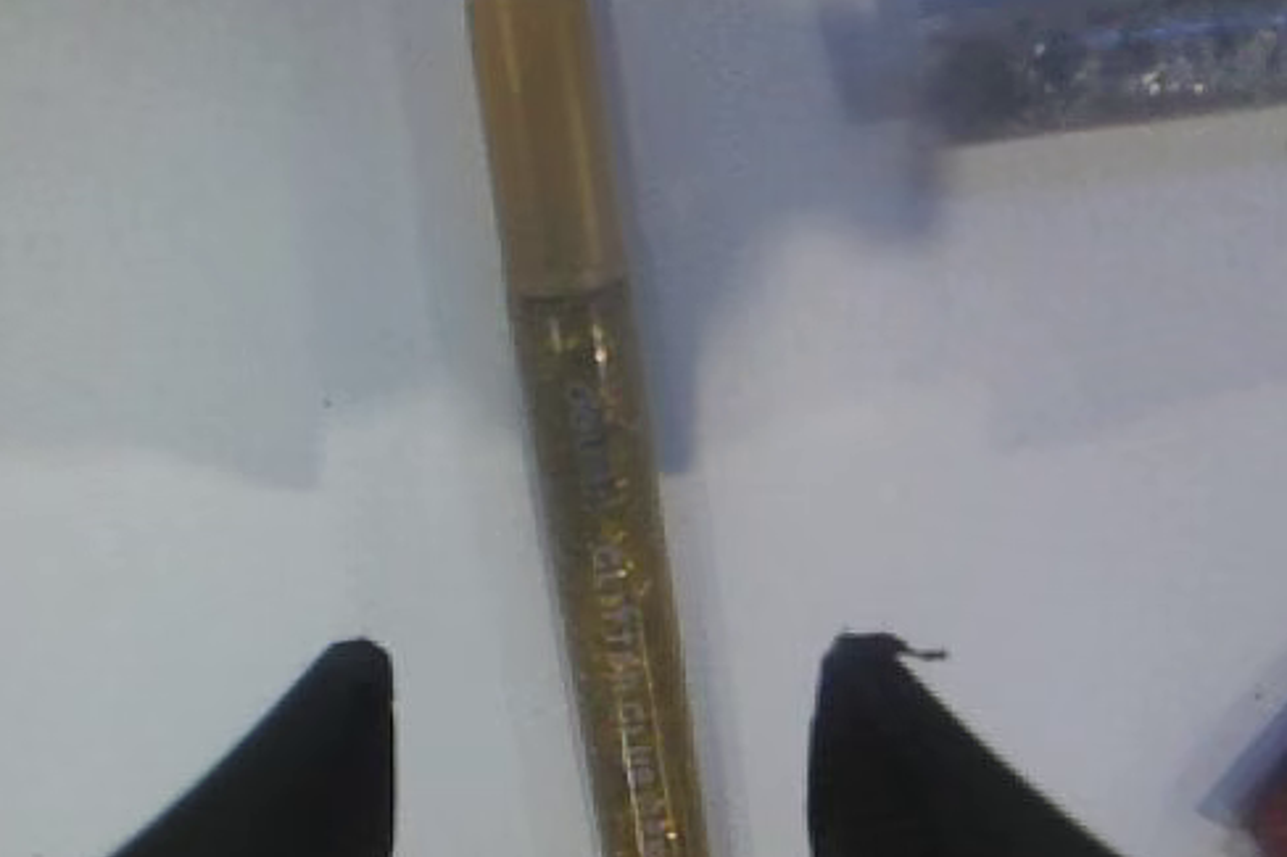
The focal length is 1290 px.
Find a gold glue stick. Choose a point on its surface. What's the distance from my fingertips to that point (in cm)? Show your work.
Where the fingertips would meet: at (605, 727), depth ≈ 12.0 cm
Gold glue stick: at (594, 483), depth ≈ 15.0 cm
Ahead = object depth - fingertip depth = 15.0 - 12.0 = 3.0 cm
Right of the fingertips ≈ -0.1 cm
Down from the fingertips ≈ -2.0 cm
Distance = √(ahead² + right² + down²) = √(3.0² + (-0.1)² + (-2.0)²) = 3.6 cm
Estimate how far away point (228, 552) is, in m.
0.163
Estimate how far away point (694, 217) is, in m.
0.150
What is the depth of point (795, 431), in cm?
16.0
